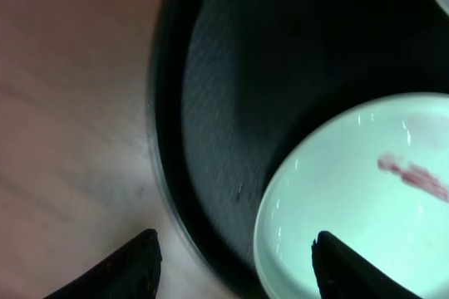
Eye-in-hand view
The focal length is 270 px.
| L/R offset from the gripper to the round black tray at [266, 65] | Right 0.7in. |
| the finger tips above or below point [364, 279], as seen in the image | Above. |
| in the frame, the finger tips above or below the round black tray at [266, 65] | Below. |
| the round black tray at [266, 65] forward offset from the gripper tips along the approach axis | 3.7in. |
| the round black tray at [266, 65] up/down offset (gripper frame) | Up 1.9in. |
